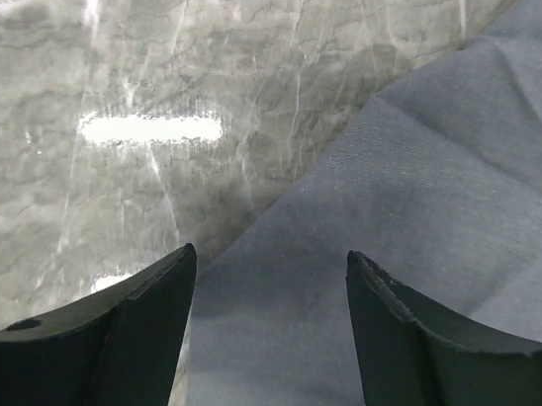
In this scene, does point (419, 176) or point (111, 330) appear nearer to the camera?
point (111, 330)

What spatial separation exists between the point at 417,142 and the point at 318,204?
47mm

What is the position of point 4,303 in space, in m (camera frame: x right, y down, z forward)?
(-0.109, 0.041, 0.160)

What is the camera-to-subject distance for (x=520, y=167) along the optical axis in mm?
157

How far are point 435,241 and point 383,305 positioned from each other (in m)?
0.081

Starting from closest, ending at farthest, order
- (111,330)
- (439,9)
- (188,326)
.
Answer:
(111,330) < (439,9) < (188,326)

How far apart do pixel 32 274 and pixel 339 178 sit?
0.130 m

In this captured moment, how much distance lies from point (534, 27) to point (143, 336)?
0.176 metres

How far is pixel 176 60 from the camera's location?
0.477ft

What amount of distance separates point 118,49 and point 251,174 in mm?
67

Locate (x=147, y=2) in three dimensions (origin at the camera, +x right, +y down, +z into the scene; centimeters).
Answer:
(-4.4, -7.2, 14.1)

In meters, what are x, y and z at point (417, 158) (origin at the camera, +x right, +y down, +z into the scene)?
(0.060, -0.018, 0.155)

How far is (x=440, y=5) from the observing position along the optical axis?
0.144 m

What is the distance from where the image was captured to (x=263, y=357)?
169 millimetres

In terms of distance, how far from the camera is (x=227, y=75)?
147 mm

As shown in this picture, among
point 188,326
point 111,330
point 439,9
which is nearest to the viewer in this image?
point 111,330

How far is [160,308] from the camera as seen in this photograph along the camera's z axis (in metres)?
0.112

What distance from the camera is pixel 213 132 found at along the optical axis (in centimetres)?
15.1

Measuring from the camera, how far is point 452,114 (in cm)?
15.2

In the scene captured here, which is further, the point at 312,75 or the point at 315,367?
the point at 315,367

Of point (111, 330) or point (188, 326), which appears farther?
point (188, 326)

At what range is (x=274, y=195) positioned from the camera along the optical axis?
15.6 centimetres
